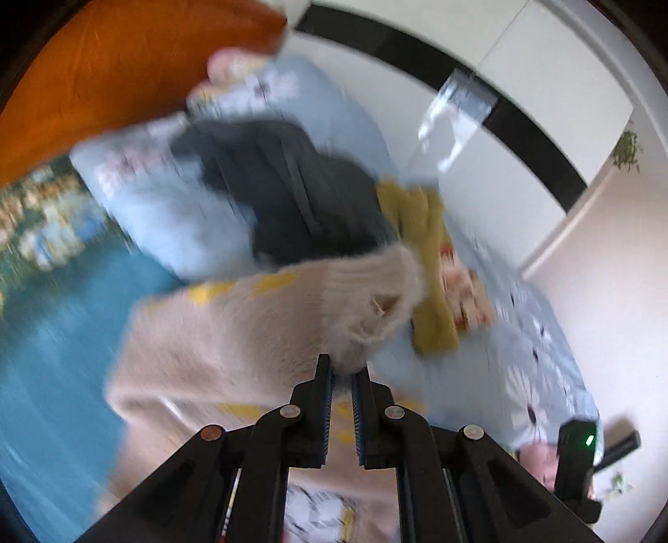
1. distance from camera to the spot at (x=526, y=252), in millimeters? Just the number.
1319
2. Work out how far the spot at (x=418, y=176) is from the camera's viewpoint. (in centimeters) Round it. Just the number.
129
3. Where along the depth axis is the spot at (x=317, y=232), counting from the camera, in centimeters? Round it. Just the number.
37
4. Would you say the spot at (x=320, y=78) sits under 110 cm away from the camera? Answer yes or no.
yes
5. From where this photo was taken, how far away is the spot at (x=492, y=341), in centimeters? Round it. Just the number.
53
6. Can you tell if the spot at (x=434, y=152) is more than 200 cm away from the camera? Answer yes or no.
no
